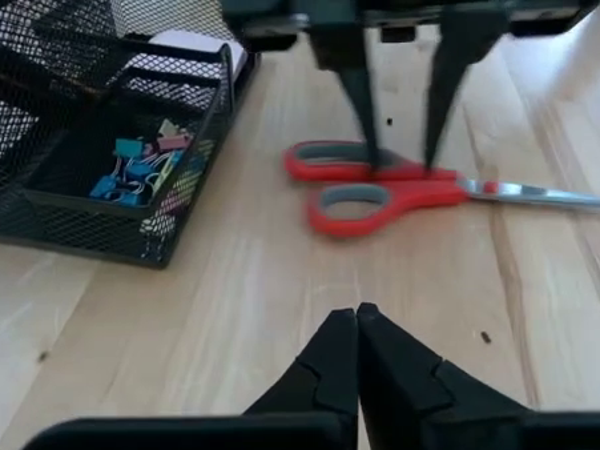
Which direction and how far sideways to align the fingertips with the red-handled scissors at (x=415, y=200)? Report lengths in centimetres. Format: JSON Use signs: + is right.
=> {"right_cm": 4.7}
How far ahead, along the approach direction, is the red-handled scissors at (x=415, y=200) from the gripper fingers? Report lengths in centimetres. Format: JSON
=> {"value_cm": 13.4}
